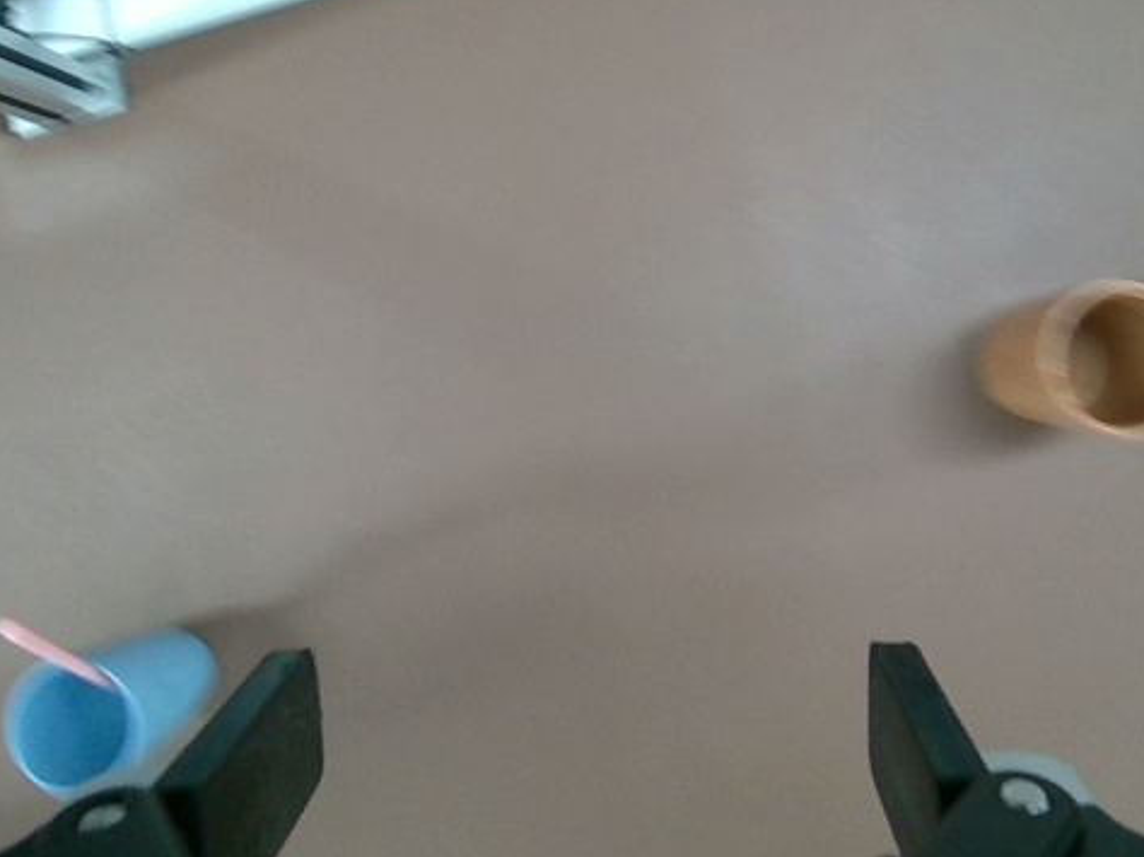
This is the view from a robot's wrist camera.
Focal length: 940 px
After mirroring the image left-to-right, would the wooden cup located at (1106, 363) sit to the left or right of the blue cup located at (100, 720)?
Answer:
Left
To drag a selection box from the center of the blue cup located at (100, 720) to the center of the wooden cup located at (1106, 363) in top-origin pixel coordinates, would the y displacement be positive or negative?
Answer:
Negative
Switching this landscape shot to portrait by rotating it 90 degrees to the right, is the blue cup located at (100, 720) below or above the wooden cup located at (1106, 363)?
Answer:
Above
